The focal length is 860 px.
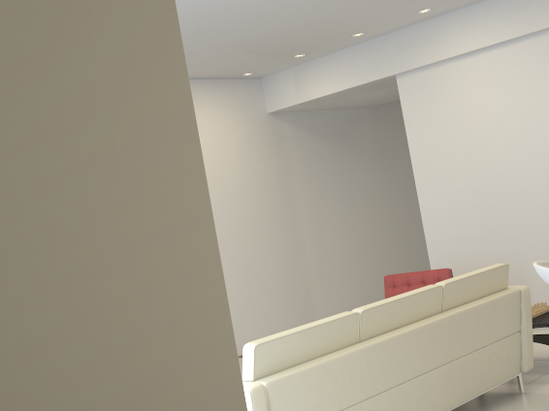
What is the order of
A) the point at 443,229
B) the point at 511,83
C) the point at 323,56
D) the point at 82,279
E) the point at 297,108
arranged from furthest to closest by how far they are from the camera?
1. the point at 297,108
2. the point at 323,56
3. the point at 443,229
4. the point at 511,83
5. the point at 82,279

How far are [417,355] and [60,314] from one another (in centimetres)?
345

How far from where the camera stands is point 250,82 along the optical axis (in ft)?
33.4

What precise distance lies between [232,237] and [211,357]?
7677 millimetres

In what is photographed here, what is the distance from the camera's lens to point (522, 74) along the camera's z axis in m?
7.85

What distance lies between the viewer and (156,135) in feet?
6.50

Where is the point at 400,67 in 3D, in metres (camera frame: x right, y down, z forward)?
(1.30, -1.43, 8.77)

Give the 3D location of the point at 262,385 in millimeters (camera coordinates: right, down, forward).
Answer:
(-54, 846, 4089)

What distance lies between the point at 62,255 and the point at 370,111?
1003cm

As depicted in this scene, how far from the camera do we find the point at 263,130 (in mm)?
10194

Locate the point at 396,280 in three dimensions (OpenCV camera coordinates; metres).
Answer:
(1.09, 0.68, 7.66)

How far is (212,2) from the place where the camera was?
21.5ft

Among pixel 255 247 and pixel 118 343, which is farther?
pixel 255 247

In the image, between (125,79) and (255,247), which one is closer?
(125,79)

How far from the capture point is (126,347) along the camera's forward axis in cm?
186

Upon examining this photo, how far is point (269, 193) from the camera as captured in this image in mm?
10124

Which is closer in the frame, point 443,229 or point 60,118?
point 60,118

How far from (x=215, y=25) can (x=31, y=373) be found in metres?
5.89

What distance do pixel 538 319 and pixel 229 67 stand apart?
4.58 metres

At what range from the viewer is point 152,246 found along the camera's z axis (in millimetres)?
1934

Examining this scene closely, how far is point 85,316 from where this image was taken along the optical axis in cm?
180

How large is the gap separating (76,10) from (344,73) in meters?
7.61

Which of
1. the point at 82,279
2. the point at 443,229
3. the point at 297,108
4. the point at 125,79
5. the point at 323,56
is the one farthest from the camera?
the point at 297,108
